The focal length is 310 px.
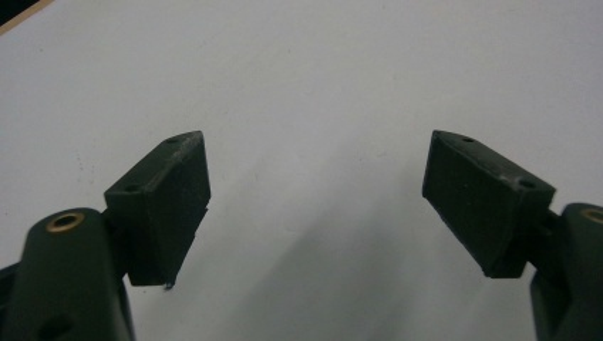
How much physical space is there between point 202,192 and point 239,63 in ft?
0.393

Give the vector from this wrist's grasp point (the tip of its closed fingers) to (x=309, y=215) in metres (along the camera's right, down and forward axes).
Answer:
(-0.001, 0.024, 0.026)

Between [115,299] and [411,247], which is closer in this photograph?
[115,299]

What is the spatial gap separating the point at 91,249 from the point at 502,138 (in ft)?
0.487

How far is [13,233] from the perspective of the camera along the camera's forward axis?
16.7 centimetres

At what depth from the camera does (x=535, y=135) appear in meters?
0.128

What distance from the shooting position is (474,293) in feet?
0.344

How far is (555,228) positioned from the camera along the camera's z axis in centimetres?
6.9

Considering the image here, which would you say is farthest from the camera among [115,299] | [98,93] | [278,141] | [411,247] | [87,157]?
[98,93]

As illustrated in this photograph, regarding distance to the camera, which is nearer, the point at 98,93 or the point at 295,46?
the point at 295,46

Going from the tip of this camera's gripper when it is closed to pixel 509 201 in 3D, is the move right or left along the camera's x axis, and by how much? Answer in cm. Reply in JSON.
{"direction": "right", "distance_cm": 4.3}

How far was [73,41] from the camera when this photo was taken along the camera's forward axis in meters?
0.265

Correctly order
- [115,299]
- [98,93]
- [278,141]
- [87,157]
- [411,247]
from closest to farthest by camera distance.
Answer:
[115,299] < [411,247] < [278,141] < [87,157] < [98,93]

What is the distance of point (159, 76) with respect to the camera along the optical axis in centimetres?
20.9

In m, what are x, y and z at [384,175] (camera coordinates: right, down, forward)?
(0.036, 0.002, 0.135)

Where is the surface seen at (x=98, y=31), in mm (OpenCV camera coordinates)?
(-174, -119, 262)

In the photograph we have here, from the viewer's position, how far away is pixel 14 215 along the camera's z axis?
6.84 inches

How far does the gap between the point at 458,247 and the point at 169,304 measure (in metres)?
0.116

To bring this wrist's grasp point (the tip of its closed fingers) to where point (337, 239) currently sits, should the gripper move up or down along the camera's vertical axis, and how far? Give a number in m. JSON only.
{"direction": "down", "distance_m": 0.032}

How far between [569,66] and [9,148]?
329 mm

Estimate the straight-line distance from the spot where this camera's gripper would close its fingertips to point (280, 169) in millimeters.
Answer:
43

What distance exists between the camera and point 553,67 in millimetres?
142

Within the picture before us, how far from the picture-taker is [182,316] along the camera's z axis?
0.405 ft

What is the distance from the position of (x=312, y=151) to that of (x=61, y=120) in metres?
0.182

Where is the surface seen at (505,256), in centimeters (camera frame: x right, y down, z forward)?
(5.0, 2.1, 7.5)

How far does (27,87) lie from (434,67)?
29.8 centimetres

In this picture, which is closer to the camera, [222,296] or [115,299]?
[115,299]
